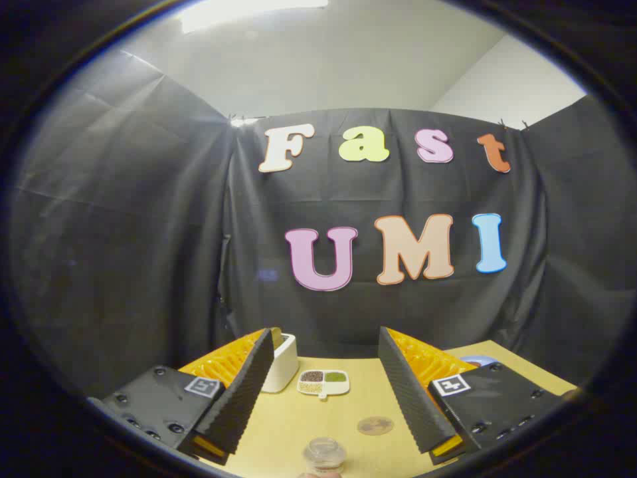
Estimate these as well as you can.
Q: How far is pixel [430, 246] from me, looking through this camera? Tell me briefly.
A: From the viewpoint of this photo, pixel [430, 246] is 81.9 centimeters away.
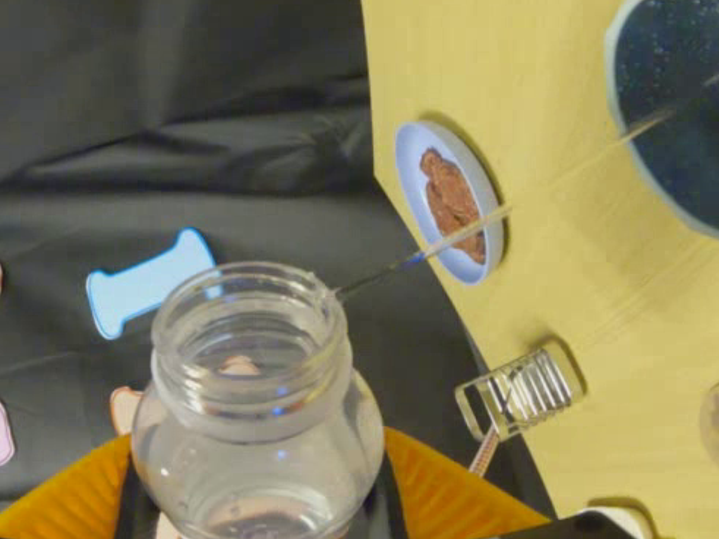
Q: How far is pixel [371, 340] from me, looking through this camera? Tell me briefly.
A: From the viewpoint of this photo, pixel [371, 340] is 80.4 centimeters away.
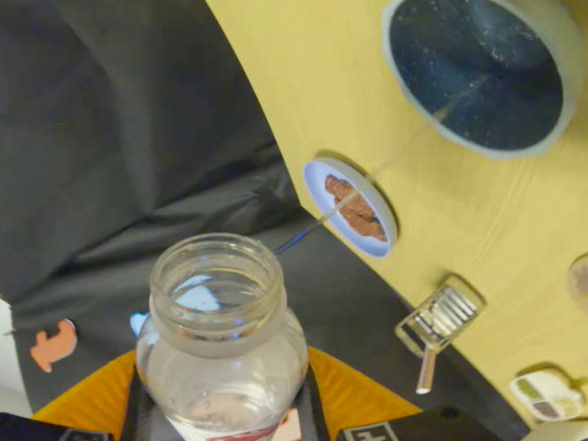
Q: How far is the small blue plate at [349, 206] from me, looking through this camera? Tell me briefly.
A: From the viewpoint of this photo, the small blue plate at [349, 206] is 53.6 centimeters away.
